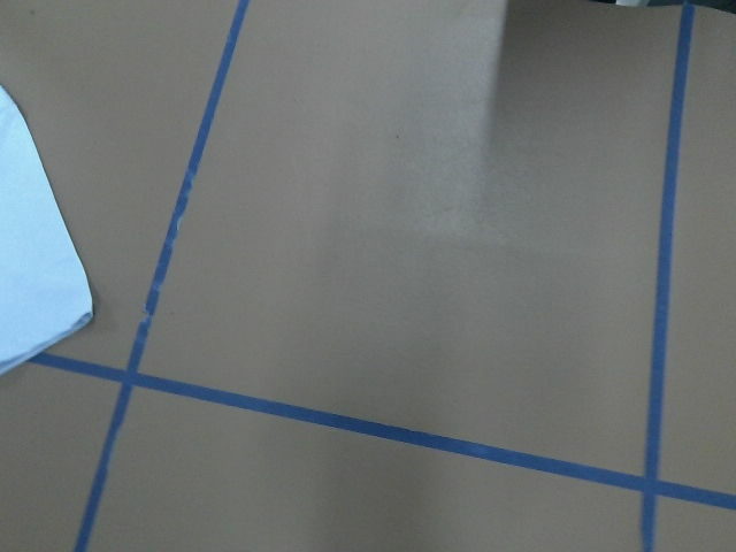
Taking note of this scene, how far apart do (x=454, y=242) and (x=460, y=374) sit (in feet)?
0.349

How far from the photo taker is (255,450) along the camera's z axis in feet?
1.329

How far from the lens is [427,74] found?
0.475 metres

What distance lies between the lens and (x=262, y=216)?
1.488 feet

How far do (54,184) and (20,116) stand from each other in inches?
3.24

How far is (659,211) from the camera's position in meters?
0.425

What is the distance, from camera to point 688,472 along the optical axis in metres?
0.376

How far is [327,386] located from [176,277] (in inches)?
6.22

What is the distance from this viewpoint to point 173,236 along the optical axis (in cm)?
45.6

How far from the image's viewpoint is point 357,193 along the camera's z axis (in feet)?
1.481

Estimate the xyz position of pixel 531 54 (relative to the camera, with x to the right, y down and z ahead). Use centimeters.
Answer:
(14.4, -19.4, 47.0)

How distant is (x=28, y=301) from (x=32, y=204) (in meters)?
0.090

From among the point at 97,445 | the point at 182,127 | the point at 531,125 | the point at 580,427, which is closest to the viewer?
the point at 580,427

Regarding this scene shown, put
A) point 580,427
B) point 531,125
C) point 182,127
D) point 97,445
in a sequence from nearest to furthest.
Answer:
point 580,427 → point 97,445 → point 531,125 → point 182,127

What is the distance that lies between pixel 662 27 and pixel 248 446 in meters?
0.498

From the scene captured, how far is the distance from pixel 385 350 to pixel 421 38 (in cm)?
28.5

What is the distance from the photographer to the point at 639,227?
423 millimetres

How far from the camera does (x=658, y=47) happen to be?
461mm

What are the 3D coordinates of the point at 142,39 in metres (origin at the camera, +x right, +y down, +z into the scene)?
(-0.219, -0.226, 0.512)

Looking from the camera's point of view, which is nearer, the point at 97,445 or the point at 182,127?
the point at 97,445

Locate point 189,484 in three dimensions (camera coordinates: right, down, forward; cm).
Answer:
(-13.7, 16.0, 40.3)

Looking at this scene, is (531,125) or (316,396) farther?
(531,125)

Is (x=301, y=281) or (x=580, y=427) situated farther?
(x=301, y=281)
